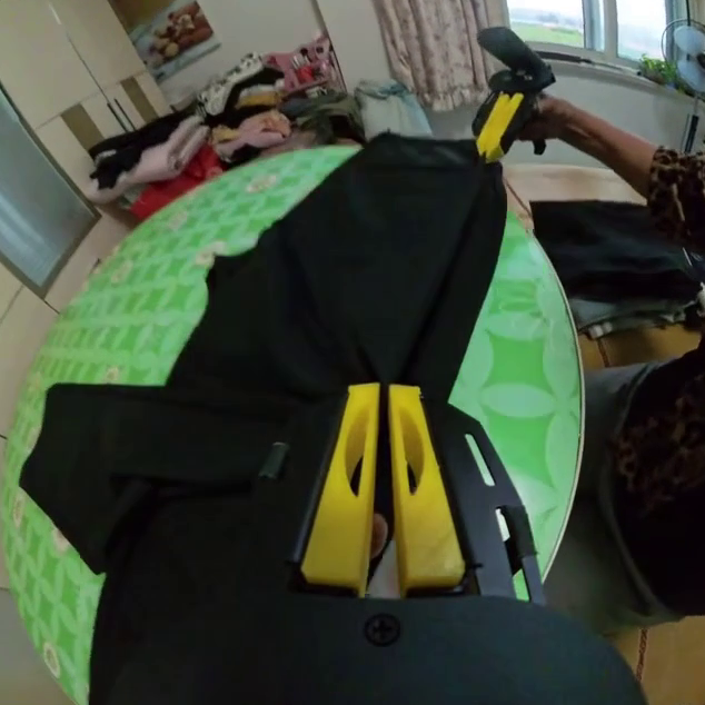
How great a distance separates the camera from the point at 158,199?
3.273 feet

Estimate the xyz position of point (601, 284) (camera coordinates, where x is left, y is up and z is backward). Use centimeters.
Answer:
(-47.8, 14.8, -48.7)

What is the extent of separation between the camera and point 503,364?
248 mm

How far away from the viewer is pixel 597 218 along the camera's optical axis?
1.735 feet

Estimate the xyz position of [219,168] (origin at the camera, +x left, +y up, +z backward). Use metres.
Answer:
(0.586, 0.823, -1.198)

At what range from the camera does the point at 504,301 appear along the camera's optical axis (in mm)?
284

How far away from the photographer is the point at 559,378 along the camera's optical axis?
8.88 inches

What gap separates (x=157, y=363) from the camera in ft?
1.237

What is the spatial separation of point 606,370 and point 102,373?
82.0 centimetres

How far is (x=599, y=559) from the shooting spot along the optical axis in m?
0.265

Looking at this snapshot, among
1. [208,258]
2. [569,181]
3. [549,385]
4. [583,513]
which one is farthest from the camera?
[569,181]

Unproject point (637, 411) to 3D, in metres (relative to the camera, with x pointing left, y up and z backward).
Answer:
(-0.367, -0.065, -0.294)

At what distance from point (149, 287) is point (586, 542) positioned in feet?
2.660

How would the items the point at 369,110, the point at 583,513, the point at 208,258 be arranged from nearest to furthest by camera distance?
1. the point at 583,513
2. the point at 208,258
3. the point at 369,110

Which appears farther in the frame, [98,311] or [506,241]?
[98,311]

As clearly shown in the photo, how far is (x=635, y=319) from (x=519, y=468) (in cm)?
58.5

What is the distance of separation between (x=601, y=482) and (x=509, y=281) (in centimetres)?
31.0

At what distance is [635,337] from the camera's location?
512mm

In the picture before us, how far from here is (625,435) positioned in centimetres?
29.9

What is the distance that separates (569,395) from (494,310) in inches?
4.19

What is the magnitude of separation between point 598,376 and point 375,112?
1.495m

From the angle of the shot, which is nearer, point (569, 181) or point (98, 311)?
point (98, 311)

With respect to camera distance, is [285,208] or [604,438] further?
[285,208]
